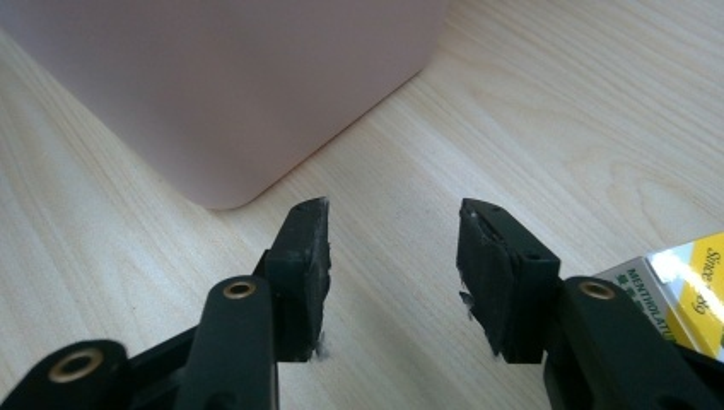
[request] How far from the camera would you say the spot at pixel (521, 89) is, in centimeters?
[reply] 18.9 cm
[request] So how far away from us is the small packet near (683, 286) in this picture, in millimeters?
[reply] 90 mm
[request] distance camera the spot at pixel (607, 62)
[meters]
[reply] 0.197 m
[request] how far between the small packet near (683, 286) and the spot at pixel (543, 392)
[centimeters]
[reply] 6.5 cm
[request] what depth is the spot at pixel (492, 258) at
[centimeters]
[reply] 8.2 cm
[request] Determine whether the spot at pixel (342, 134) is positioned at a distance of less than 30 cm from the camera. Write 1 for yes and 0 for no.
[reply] 1
